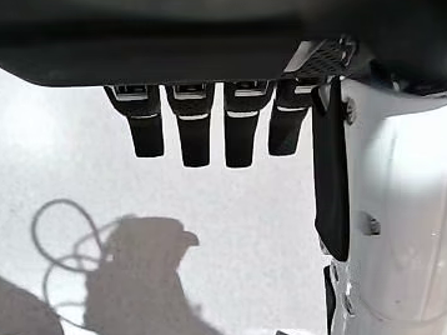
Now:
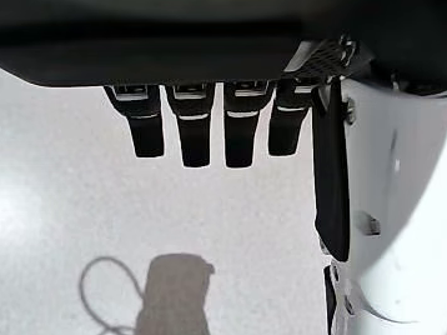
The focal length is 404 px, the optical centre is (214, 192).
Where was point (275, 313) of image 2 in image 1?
[287, 283]
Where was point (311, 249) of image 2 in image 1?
hidden
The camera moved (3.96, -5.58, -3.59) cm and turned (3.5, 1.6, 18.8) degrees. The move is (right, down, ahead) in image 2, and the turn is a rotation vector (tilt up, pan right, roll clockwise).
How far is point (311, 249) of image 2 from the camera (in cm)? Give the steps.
Match in image 1: hidden, so can't triangulate
Depth by eye ≈ 67.7 cm
